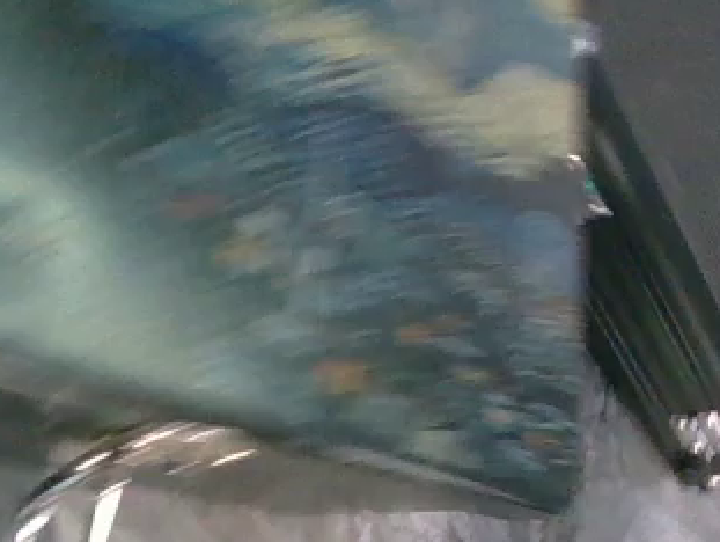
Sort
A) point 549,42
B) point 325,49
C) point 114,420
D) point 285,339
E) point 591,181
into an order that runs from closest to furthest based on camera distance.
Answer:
point 114,420 < point 285,339 < point 325,49 < point 549,42 < point 591,181

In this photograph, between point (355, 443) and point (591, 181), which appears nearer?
point (355, 443)

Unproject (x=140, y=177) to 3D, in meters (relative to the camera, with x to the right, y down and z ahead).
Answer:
(-0.031, -0.013, 0.131)

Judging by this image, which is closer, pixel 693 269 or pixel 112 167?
pixel 112 167

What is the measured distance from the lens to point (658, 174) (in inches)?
14.25

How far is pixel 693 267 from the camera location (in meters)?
0.39

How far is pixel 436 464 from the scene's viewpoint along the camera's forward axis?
17.5 cm

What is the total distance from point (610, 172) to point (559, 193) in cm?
12.3

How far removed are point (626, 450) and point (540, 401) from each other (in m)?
0.28

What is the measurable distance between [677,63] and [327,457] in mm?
311

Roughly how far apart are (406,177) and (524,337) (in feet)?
0.17

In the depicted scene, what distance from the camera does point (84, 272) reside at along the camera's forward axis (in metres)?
0.12

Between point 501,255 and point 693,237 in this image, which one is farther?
point 693,237

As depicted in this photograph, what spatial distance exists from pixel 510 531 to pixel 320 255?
0.775 ft

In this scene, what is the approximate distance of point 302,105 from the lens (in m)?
0.16

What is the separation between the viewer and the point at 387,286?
0.17 metres

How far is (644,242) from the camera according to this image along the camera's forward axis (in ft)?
1.23

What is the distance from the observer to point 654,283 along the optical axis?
0.39 metres

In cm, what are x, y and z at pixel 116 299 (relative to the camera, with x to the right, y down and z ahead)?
(-3.3, 0.4, 12.3)

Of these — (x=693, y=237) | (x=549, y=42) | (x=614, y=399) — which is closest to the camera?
(x=549, y=42)

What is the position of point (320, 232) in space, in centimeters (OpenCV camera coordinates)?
(-0.7, -0.6, 16.0)

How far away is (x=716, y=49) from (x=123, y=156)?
401mm

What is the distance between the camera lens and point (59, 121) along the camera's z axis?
0.400 ft
